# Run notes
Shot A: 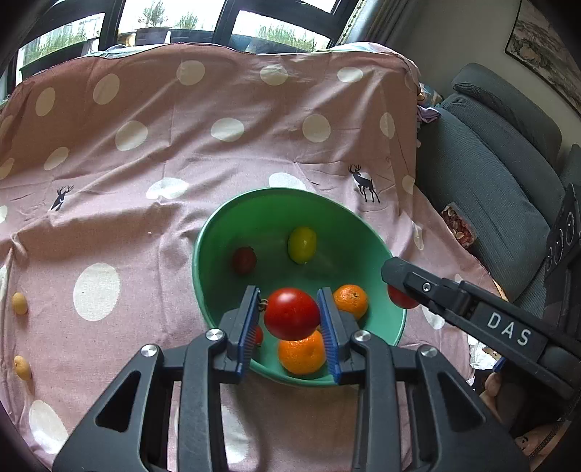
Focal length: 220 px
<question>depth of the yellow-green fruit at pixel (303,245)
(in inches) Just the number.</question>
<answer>10.6</answer>
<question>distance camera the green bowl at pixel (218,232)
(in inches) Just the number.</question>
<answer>8.1</answer>
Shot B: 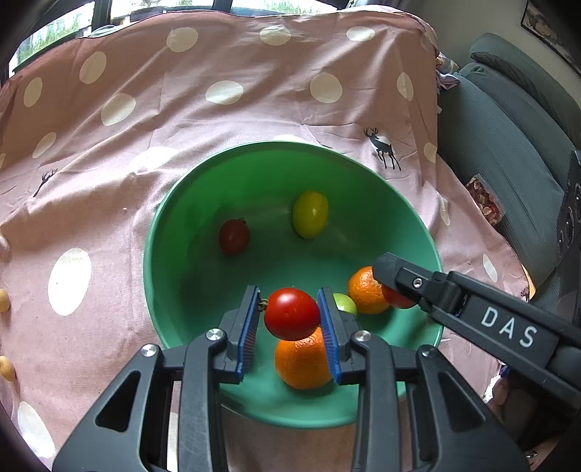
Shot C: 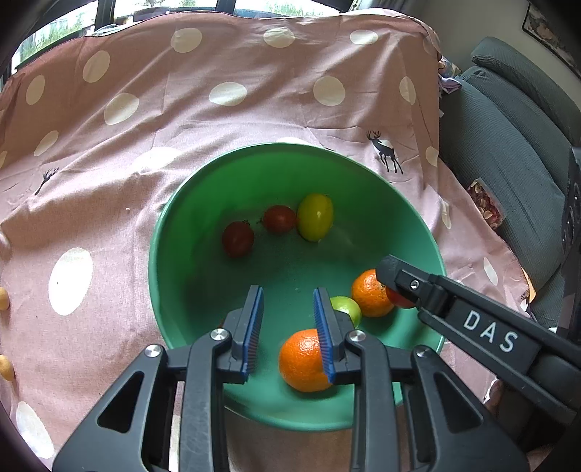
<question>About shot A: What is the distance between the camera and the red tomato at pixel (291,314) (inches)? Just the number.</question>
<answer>4.1</answer>
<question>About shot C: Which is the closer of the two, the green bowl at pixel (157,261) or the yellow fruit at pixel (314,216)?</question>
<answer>green bowl</answer>
